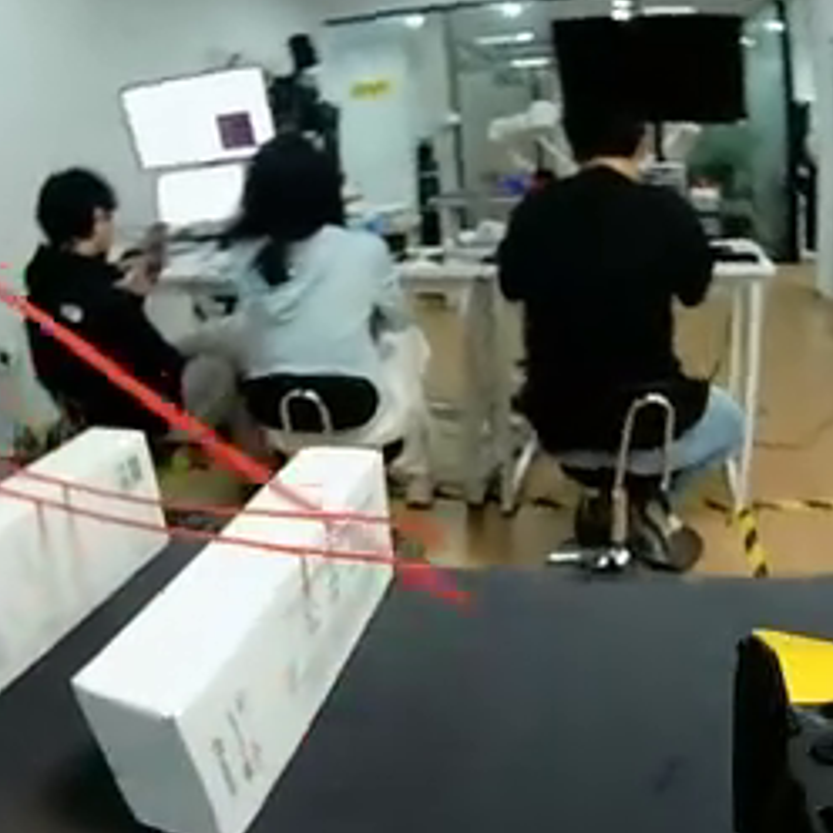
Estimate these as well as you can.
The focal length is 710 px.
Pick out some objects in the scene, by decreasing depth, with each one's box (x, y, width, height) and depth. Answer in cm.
white computer monitor: [155, 161, 90, 67], 276.2 cm
white computer monitor: [121, 67, 151, 104], 257.9 cm
black monitor: [554, 13, 195, 111], 190.3 cm
office stool: [547, 393, 155, 181], 169.2 cm
black chair: [238, 373, 165, 91], 154.2 cm

